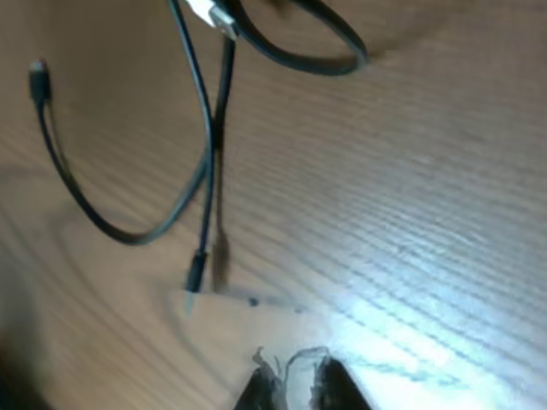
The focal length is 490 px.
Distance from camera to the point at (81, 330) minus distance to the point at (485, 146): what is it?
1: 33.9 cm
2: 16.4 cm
2: 16.4 cm
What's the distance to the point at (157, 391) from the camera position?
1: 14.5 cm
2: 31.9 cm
2: 31.9 cm
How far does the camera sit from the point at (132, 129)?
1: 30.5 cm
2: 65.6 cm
1: 30.5 cm
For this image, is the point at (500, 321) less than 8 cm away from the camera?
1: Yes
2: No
2: No
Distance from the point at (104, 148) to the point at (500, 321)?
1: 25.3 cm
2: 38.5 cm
1: 25.3 cm
